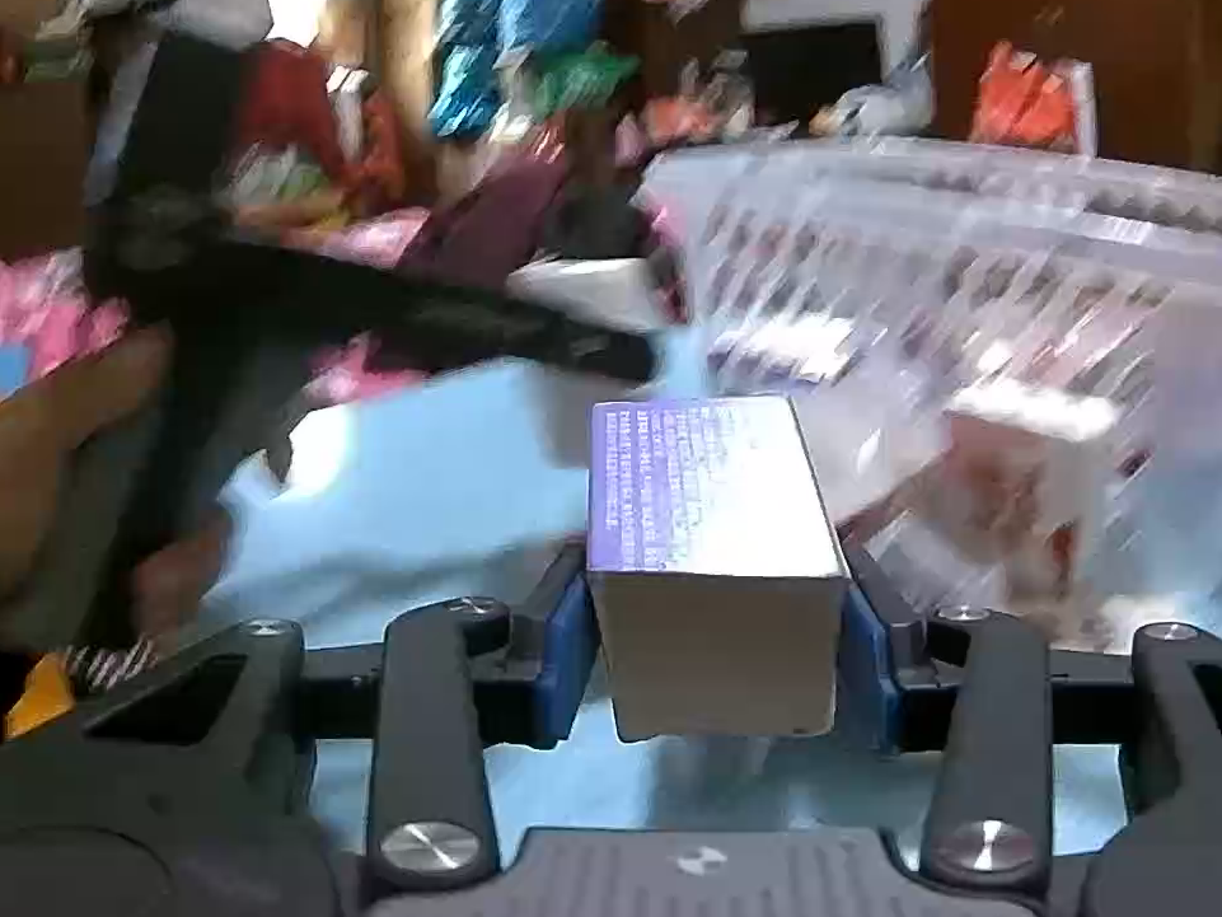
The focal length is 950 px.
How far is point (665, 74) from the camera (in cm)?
343.4
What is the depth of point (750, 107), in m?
3.372
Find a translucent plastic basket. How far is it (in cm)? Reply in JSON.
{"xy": [1169, 293], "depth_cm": 24.8}
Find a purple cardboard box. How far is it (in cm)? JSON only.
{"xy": [716, 569], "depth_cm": 12.3}
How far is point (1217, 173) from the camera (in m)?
2.354
